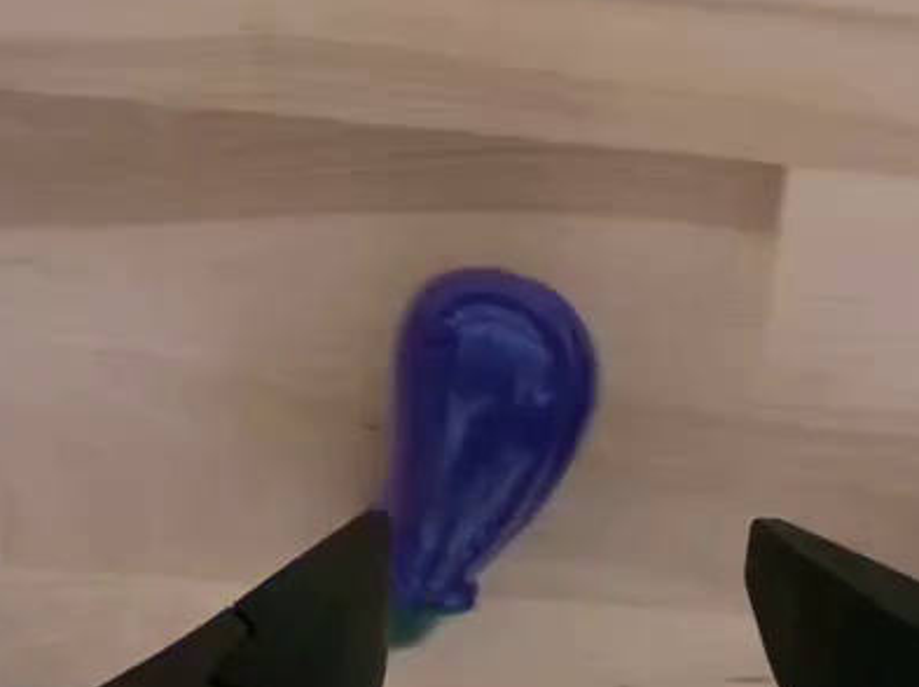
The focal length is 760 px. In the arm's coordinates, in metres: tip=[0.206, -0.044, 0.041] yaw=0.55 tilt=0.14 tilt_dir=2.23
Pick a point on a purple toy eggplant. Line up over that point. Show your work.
Purple toy eggplant: at (492, 403)
Spot straight below the gripper: (559, 502)
Offset right in the image ≈ -0.011 m
Offset up in the image ≈ 0.018 m
Image right, in the arm's axes = (cos(yaw), sin(yaw)) = (cos(0.55), sin(0.55)) = (0.853, 0.523)
Image up, in the arm's axes = (-sin(yaw), cos(yaw)) = (-0.523, 0.853)
Move = offset right * image right + offset up * image up = -0.011 * (0.853, 0.523) + 0.018 * (-0.523, 0.853) = (-0.019, 0.010) m
New position = tip + move = (0.206, -0.044) + (-0.019, 0.010) = (0.187, -0.034) m
Distance to move = sqrt((-0.019)^2 + 0.010^2) = 0.021 m
Lined up to begin with (within 0.02 m)? 0.021 >= 0.02, so no
